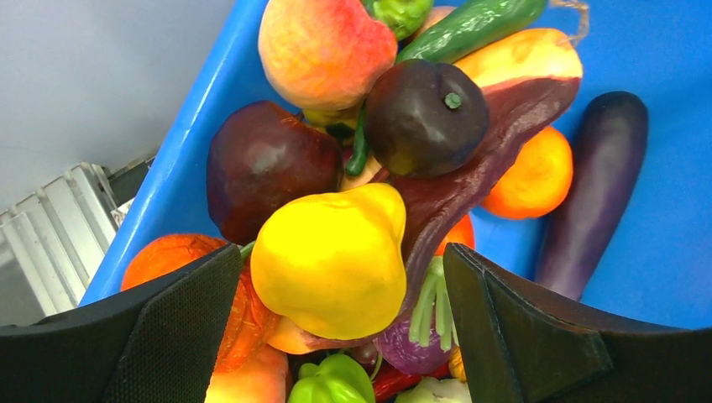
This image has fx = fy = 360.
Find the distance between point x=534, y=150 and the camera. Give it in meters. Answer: 0.246
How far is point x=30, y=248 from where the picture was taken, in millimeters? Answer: 325
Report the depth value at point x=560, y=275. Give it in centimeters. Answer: 25.7
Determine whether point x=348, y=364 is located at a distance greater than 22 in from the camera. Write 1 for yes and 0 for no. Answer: 0
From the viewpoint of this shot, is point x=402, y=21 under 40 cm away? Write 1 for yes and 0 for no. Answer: 1
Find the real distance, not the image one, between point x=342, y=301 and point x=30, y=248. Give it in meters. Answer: 0.335
